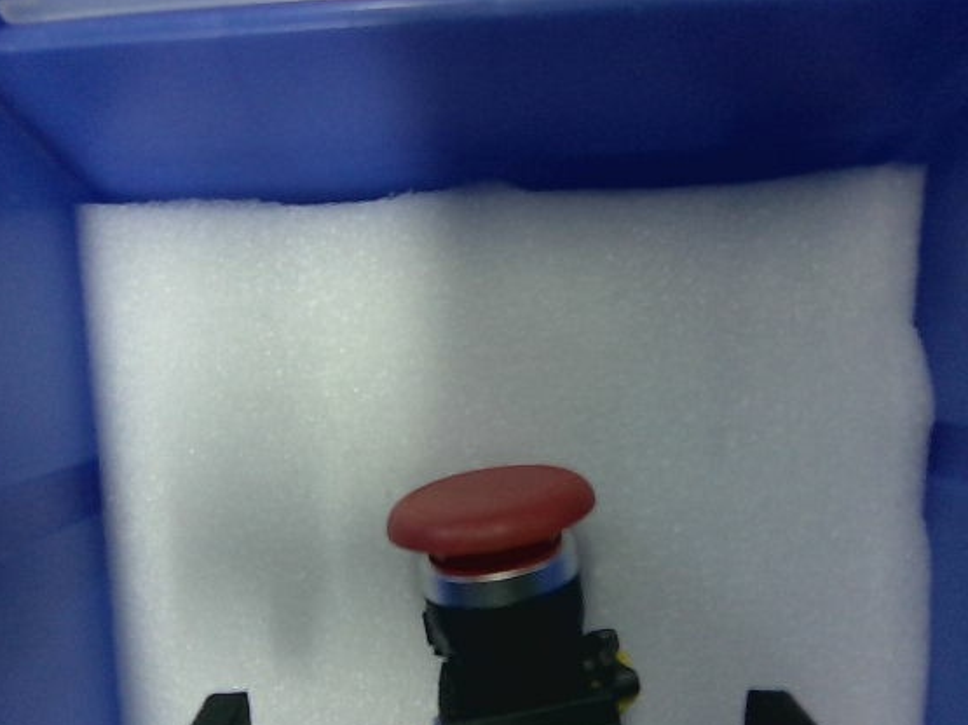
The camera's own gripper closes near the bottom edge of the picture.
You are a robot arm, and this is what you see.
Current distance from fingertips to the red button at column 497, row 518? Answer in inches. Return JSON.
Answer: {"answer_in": 1.8}
